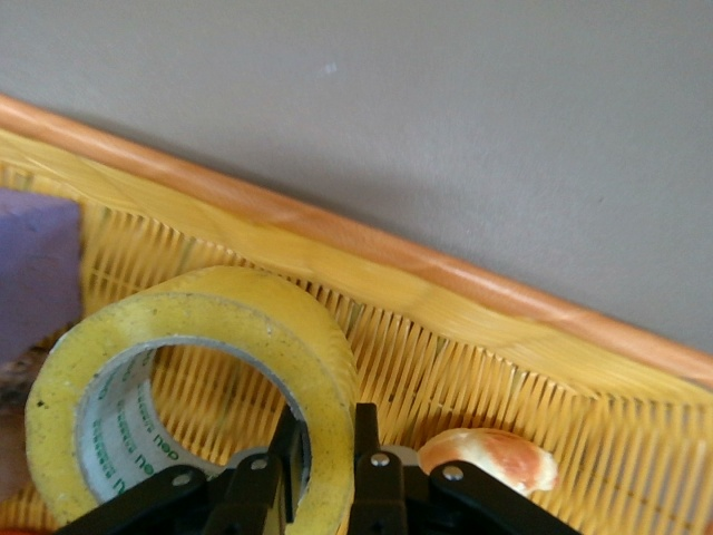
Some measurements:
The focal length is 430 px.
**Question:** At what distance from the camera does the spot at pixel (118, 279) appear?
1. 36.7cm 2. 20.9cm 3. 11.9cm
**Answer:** 2.

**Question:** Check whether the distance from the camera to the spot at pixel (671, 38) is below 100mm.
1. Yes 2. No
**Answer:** 2.

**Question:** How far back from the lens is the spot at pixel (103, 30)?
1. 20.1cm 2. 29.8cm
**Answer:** 1.

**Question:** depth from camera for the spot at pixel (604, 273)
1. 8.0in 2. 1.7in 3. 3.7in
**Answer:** 1.

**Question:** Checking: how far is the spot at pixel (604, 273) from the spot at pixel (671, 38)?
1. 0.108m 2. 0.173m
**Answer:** 1.

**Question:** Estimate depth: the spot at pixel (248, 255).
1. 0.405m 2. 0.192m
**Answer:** 2.

